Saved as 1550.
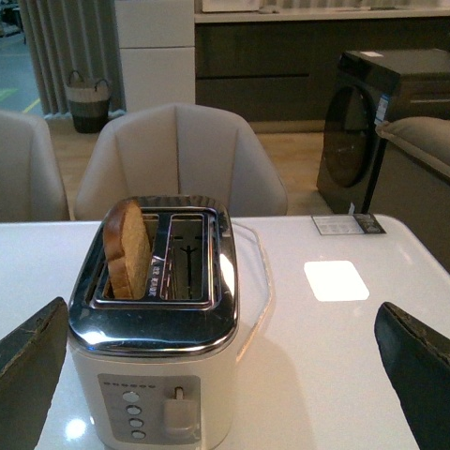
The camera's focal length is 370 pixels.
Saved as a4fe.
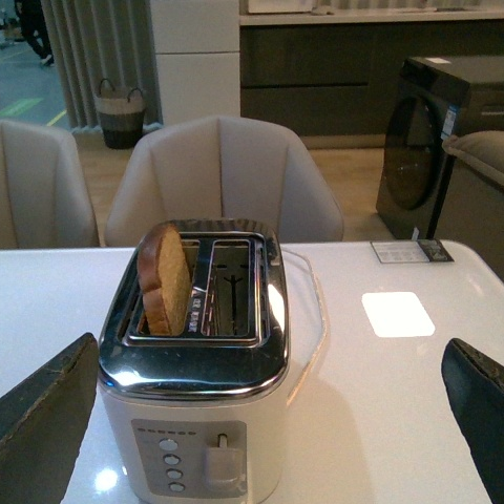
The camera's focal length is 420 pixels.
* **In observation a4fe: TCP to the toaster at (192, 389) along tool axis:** 5.0 in.
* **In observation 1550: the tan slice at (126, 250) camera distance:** 13.9 in.
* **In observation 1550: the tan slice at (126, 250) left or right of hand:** Left.
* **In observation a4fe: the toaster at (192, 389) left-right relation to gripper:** Left.
